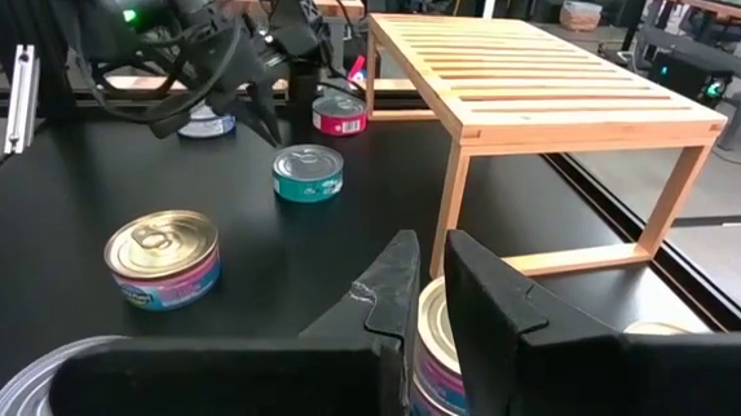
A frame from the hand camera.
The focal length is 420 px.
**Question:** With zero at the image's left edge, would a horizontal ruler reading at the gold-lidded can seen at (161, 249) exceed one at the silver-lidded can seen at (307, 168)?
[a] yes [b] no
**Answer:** b

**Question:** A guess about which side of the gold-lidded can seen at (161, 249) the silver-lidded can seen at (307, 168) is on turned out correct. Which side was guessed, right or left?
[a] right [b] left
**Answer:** a

